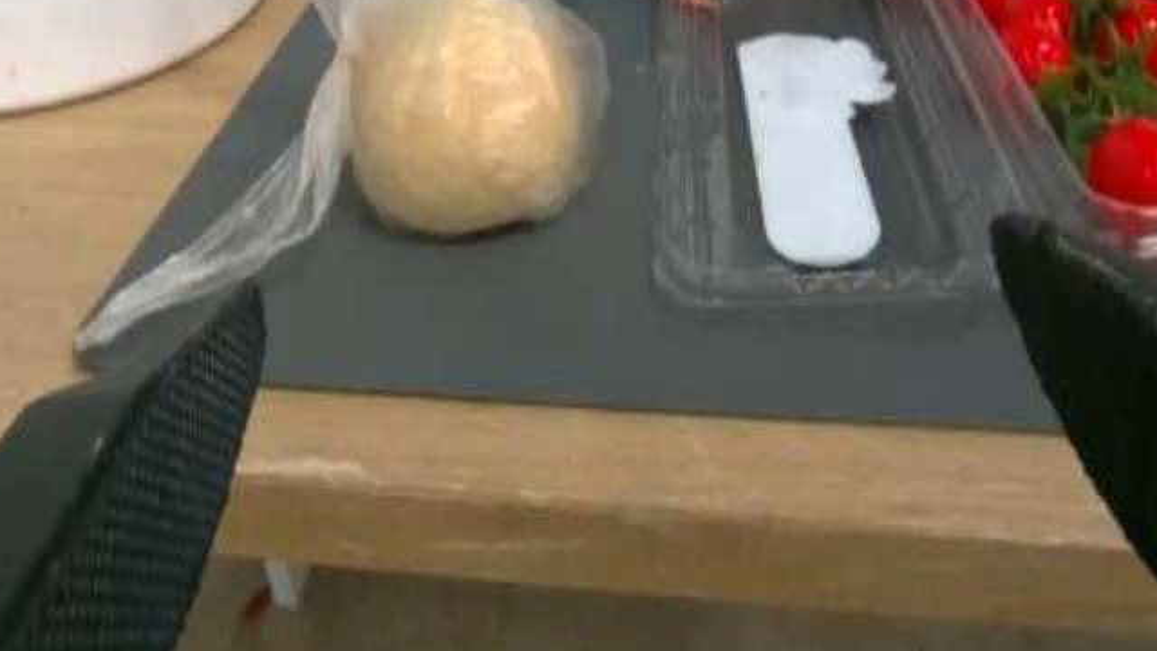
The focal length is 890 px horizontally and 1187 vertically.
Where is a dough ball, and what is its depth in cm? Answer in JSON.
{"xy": [469, 98], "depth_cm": 26.8}
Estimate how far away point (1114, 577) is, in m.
0.194
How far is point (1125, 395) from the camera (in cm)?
9.2
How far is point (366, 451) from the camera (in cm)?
22.0
